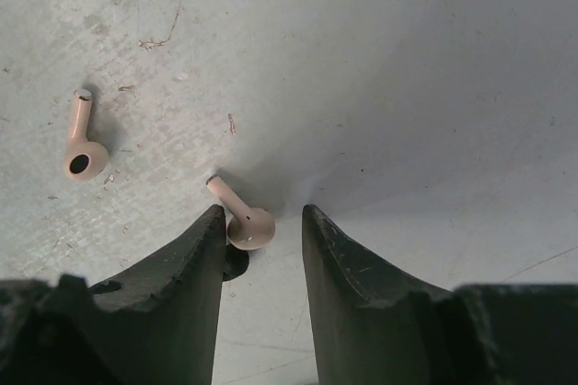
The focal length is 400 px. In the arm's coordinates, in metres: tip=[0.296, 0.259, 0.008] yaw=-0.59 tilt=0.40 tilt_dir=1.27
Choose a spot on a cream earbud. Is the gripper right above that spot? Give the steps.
Cream earbud: at (86, 161)
Going straight down, the gripper lands at: (261, 212)
Offset right in the picture: about -0.059 m
Offset up in the picture: about 0.025 m
Picture right, in the arm's axes = (cos(yaw), sin(yaw)) = (cos(-0.59), sin(-0.59)) = (0.831, -0.556)
Picture up, in the arm's axes = (-sin(yaw), cos(yaw)) = (0.556, 0.831)
Move = offset right * picture right + offset up * picture up = -0.059 * (0.831, -0.556) + 0.025 * (0.556, 0.831) = (-0.035, 0.054) m
New position = tip + move = (0.296, 0.259) + (-0.035, 0.054) = (0.261, 0.313) m
Length of the move = sqrt((-0.035)^2 + 0.054^2) = 0.064 m
Lined up (within 0.02 m)? 0.064 >= 0.02, so no
